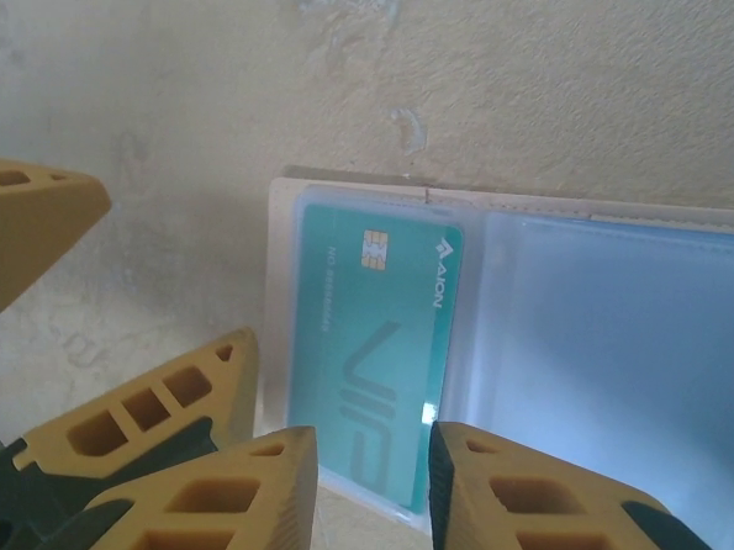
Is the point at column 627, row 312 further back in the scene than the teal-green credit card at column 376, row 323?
No.
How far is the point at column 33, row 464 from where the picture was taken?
10.1 cm.
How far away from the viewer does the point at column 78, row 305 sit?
27.6 cm.
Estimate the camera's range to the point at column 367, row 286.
14.8 cm.
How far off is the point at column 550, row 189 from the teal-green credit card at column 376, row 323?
6.2 cm.
